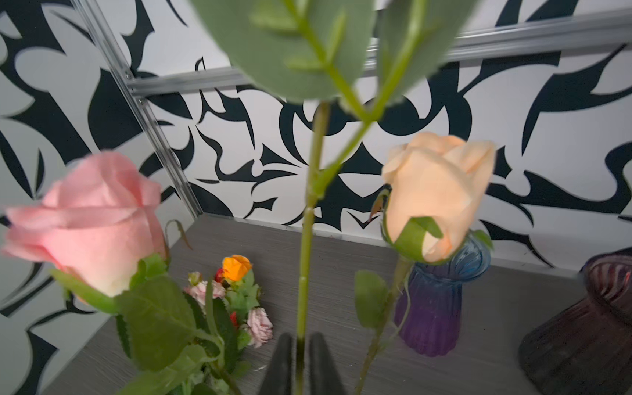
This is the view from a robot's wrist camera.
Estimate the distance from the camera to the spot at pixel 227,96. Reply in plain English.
I'd say 0.582 metres.

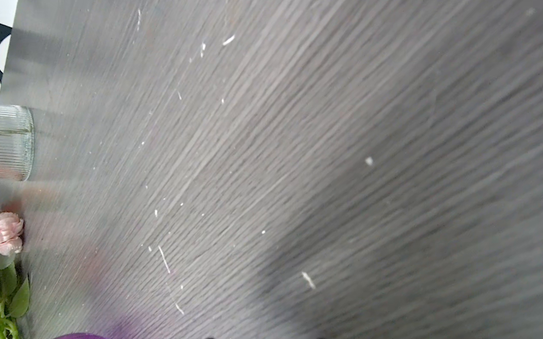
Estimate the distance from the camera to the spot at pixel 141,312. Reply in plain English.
I'd say 0.170 metres.

